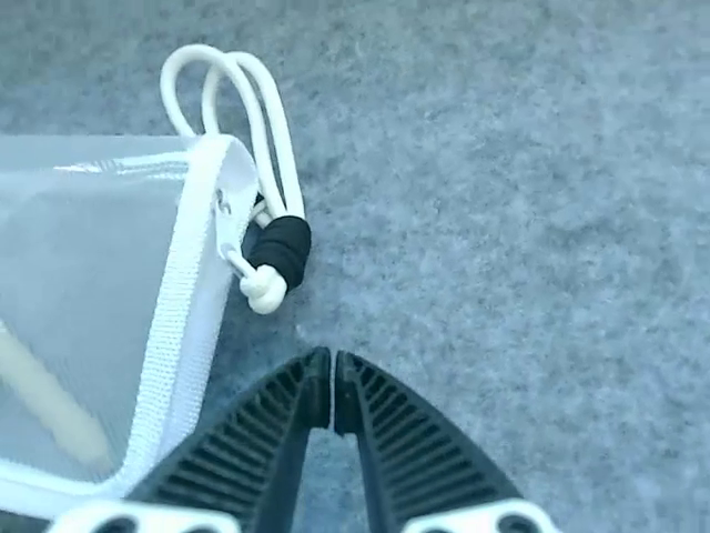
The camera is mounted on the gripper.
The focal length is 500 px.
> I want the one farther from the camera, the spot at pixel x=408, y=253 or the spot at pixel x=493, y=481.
the spot at pixel x=408, y=253
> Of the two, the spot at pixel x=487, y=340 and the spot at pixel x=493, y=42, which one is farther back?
the spot at pixel x=493, y=42
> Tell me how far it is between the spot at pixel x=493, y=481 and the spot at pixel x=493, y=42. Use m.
about 0.18 m
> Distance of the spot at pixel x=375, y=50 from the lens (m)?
about 0.22 m
